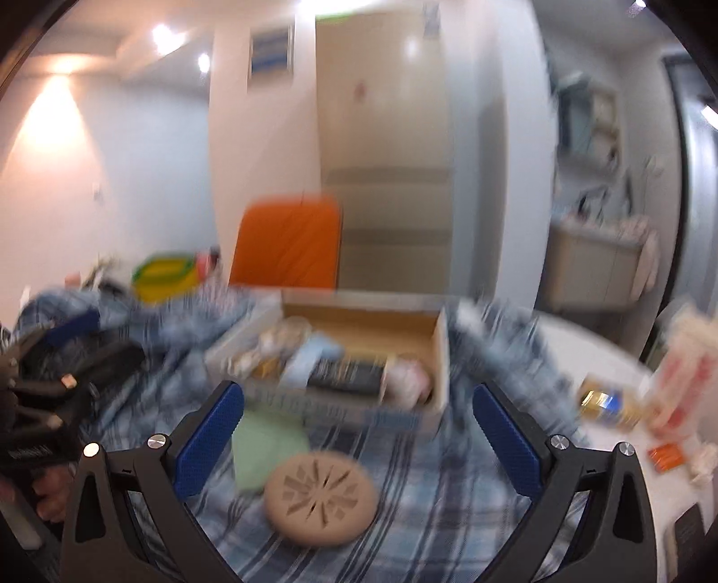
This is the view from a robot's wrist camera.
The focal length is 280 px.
What's the depth to the point at column 522, row 226, in millimetres? 1036 millimetres
How far does the round beige disc at column 321, row 498 lie from the point of view of this shot, in millimetres? 161 millimetres
Estimate the true distance between the point at column 522, row 226 and the point at column 461, row 363. I need it in millimetres. 1029 millimetres
Tell me the distance from the viewpoint to the point at column 297, row 157. I need it in millimetres. 1450 millimetres
What's the distance from my viewpoint to the point at column 428, row 164, in millimetres? 935 millimetres
Which of the point at column 461, row 363 or the point at column 495, row 106 is the shorter distance from the camera? the point at column 461, row 363
the depth at the point at column 229, row 409, in millimetres? 92 millimetres
